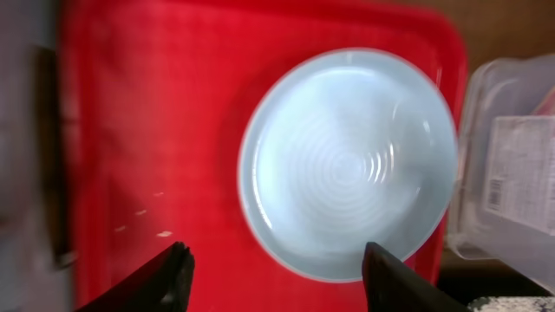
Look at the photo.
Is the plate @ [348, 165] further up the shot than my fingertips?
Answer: Yep
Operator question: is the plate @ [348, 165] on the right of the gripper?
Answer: Yep
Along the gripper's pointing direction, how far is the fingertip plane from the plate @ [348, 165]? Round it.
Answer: Approx. 6in
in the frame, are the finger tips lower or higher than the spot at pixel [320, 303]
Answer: Higher
